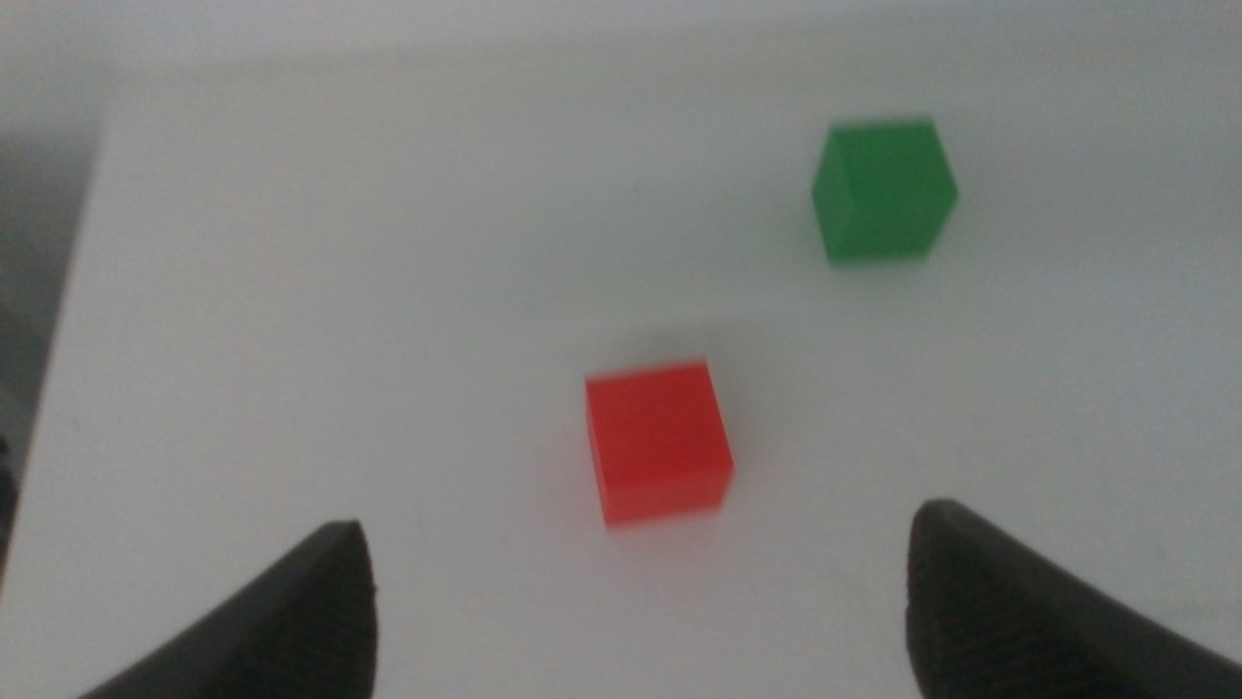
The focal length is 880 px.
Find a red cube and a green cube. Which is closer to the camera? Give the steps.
Red cube: at (660, 445), depth ~ 33.2 cm
Green cube: at (883, 189), depth ~ 40.6 cm
Compare the depths: 33.2 < 40.6
Answer: red cube
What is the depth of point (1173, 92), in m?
0.506
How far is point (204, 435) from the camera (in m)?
0.389
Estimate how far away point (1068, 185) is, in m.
0.471
